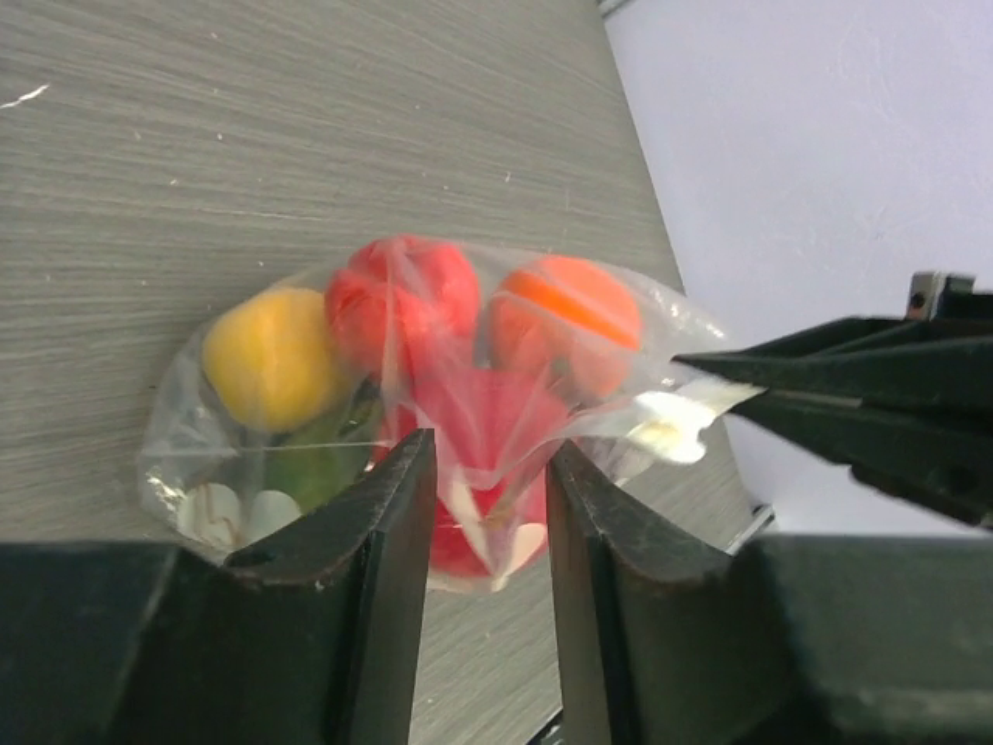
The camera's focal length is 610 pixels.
Operator: To carry something from the red fruit @ x=401, y=303 over to the orange fruit @ x=563, y=318, which direction in the camera image does the arm travel, left or right?
Robot: right
Operator: From the camera's view, which side of the orange fruit @ x=563, y=318 should I push, left or right, to slide it away from the yellow fruit @ x=273, y=371?
Robot: left
Operator: Suppose the yellow fruit @ x=273, y=371 moved straight down the image without any sideways drift. Would it end up in the right half of the frame?
Robot: no
